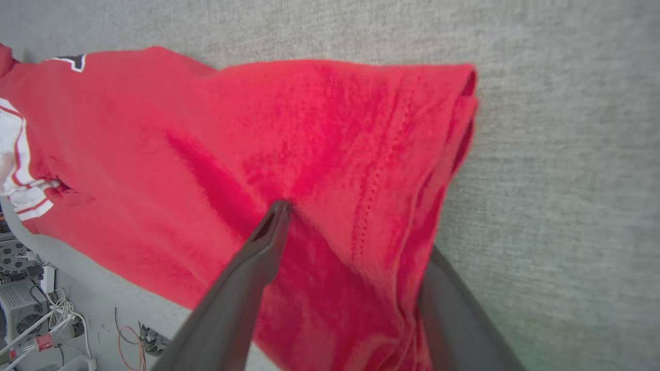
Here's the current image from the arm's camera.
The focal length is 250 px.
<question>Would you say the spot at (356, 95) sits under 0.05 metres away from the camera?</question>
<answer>no</answer>
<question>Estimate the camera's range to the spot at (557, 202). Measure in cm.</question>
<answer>The distance between the lens and the spot at (557, 202) is 7.2 centimetres.</answer>
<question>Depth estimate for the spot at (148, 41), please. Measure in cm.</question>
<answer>Along the camera's viewing axis, the spot at (148, 41) is 13.9 centimetres out.</answer>
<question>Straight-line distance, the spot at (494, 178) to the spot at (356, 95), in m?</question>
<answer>Between the spot at (494, 178) and the spot at (356, 95), the distance is 0.052 metres.</answer>
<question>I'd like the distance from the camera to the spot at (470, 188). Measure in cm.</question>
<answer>From the lens, the spot at (470, 188) is about 8.1 centimetres away.</answer>
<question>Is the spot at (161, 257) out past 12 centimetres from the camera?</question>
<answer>yes</answer>
